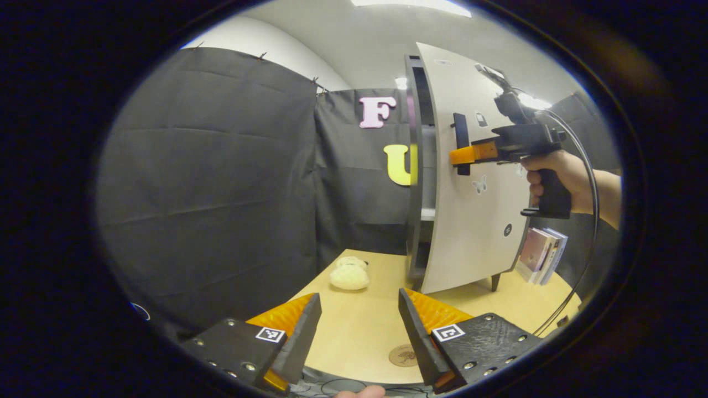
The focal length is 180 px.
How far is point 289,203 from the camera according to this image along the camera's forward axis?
40.41 inches

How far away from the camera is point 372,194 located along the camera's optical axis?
3.786 ft

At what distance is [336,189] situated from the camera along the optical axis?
1.21m

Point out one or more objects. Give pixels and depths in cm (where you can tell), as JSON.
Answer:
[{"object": "cabinet door", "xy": [476, 182], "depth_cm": 34.4}, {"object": "plush toy", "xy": [349, 273], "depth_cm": 64.6}, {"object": "coaster", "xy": [402, 354]}, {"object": "table", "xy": [359, 325], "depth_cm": 42.9}]

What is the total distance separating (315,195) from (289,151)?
411 millimetres

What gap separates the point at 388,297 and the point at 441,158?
59.0 centimetres

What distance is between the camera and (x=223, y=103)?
20.75 inches

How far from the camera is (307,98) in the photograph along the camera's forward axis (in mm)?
1121

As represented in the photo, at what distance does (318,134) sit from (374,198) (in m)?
0.70

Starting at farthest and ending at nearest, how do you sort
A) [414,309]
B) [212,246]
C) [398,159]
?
[398,159]
[212,246]
[414,309]

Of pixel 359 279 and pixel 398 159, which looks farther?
pixel 398 159

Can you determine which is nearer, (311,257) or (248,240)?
(248,240)

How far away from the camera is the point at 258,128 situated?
2.508 feet

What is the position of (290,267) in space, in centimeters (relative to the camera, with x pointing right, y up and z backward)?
(-40.9, -48.0, -101.7)

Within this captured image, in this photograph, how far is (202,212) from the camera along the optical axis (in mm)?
527

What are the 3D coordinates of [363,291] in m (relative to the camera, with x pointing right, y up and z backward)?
(0.039, -0.417, -0.642)

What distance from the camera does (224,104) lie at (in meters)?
0.54

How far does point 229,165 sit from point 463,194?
880mm
